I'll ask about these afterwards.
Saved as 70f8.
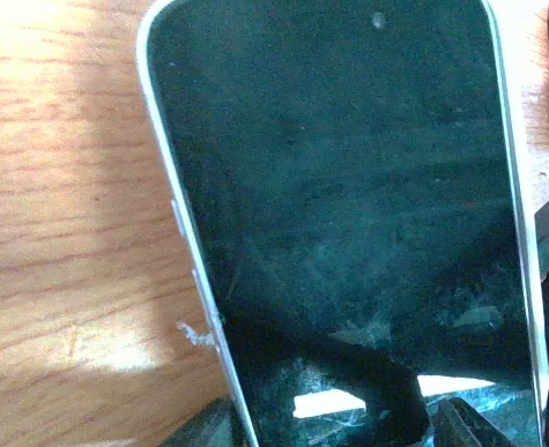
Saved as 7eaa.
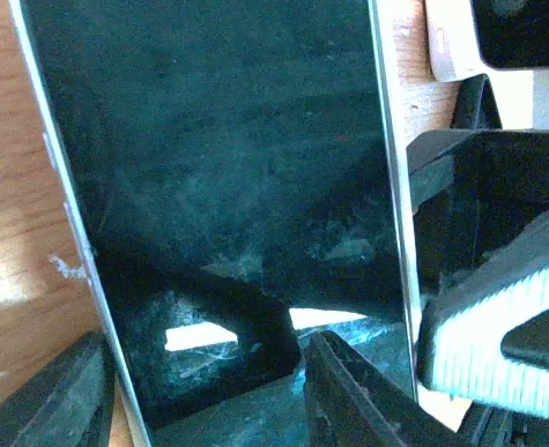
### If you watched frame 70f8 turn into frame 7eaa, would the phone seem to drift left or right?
left

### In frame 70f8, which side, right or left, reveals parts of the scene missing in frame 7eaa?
left

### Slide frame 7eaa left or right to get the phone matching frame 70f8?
right

